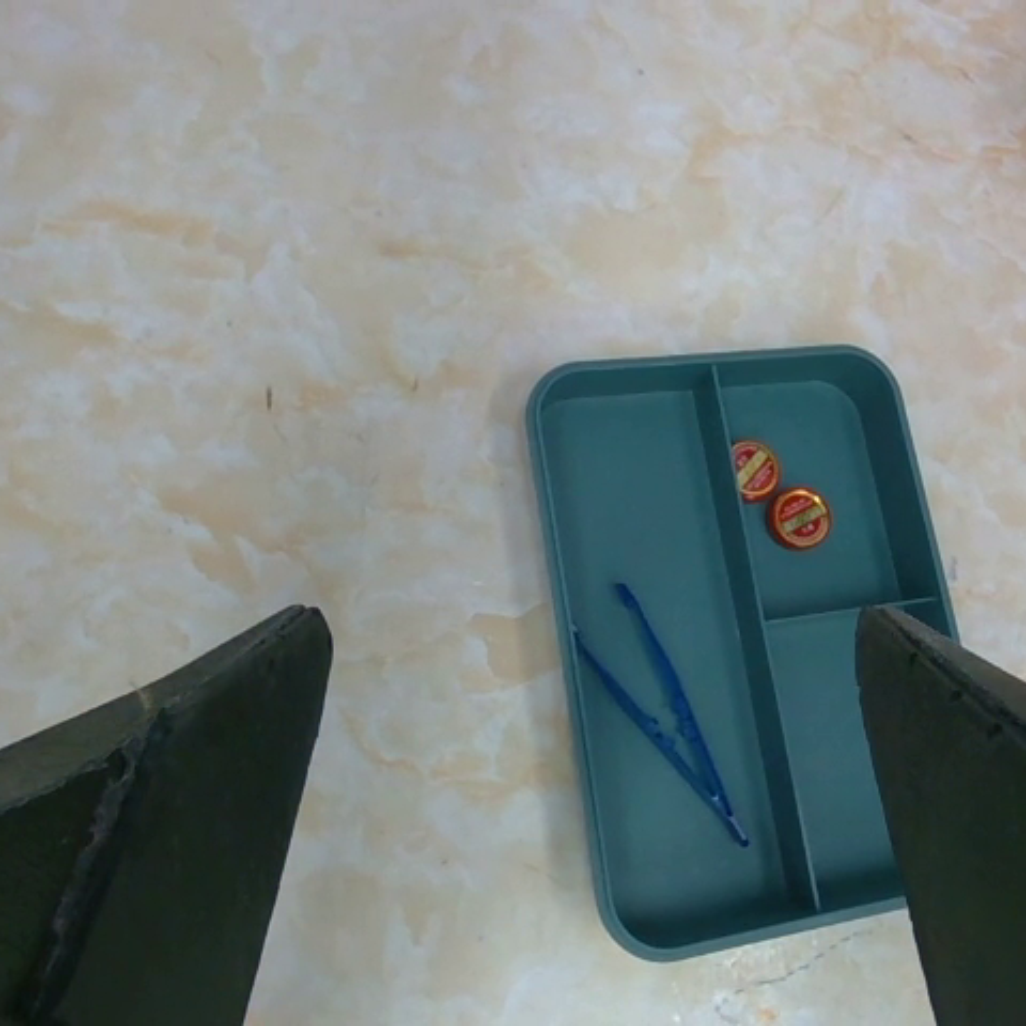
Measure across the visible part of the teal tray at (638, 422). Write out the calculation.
Actual size ≈ 21.8 cm
Edges: (716, 356), (800, 929)
Size in the image = √((800 - 716)² + (929 - 356)²) = 579 px
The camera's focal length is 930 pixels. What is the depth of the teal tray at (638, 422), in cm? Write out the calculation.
Distance = focal length × actual size / size in the image = 930 × 21.8 / 579 = 35.0 cm
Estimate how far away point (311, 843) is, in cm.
31.8
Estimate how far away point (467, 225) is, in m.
0.388
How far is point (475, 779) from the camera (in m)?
0.334
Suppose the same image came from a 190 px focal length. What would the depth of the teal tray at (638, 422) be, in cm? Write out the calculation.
Distance = focal length × actual size / size in the image = 190 × 21.8 / 579 = 7.2 cm
